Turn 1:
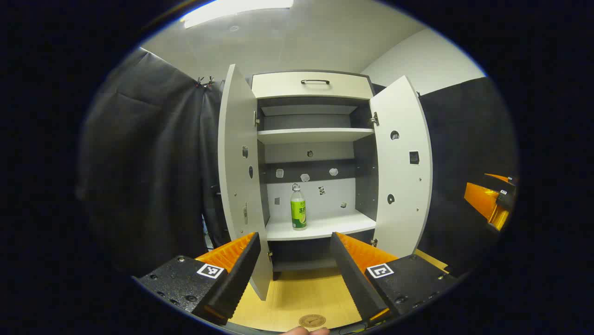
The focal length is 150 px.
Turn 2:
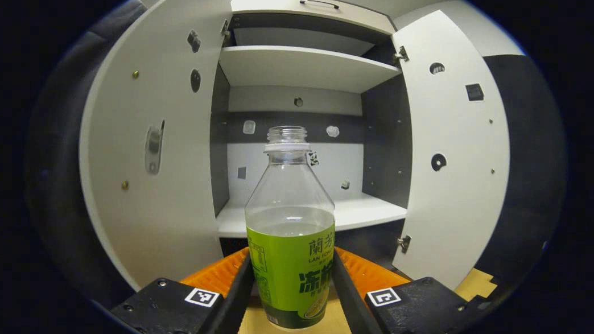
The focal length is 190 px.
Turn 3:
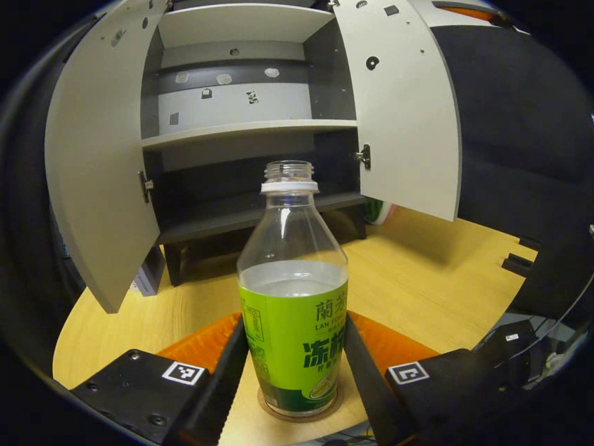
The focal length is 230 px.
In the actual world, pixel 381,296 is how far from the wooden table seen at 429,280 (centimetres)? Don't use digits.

eleven centimetres

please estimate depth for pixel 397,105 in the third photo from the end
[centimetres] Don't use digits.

thirty-five centimetres

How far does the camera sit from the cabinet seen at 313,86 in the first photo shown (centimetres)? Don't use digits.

fifty centimetres

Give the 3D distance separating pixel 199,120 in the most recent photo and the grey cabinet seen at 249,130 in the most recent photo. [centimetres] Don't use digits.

twenty-eight centimetres

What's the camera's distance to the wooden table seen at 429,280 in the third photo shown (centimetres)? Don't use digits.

thirty-six centimetres

